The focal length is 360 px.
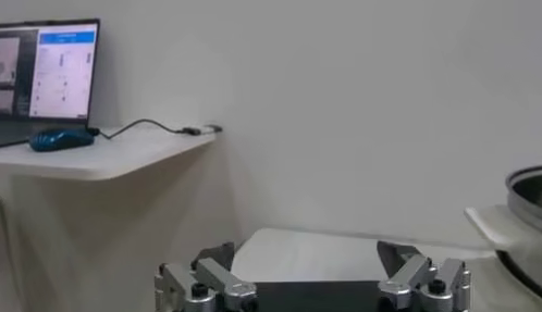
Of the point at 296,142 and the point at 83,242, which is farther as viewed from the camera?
the point at 83,242

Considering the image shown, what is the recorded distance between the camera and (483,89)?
608 millimetres

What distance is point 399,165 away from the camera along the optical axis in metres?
0.68

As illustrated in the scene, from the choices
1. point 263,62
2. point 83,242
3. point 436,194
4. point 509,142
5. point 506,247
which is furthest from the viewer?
point 83,242

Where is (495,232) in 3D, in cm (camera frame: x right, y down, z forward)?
(20.0, 6.8, 30.5)

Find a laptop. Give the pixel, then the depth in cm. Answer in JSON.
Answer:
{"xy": [29, 80], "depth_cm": 86.3}

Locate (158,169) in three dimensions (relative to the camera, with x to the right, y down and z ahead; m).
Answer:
(-0.267, 0.031, 0.863)

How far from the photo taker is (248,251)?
686 millimetres

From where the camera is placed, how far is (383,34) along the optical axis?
649 millimetres

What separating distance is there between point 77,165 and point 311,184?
1.416 ft

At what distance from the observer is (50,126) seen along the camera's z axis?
782 mm

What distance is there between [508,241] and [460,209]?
405 millimetres

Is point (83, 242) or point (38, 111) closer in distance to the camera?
point (38, 111)

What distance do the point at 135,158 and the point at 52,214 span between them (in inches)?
24.61

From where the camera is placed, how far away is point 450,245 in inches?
26.59

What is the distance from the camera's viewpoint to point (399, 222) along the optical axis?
27.61 inches

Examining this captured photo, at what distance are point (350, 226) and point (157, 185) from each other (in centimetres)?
46.8

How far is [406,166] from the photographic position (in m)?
0.68
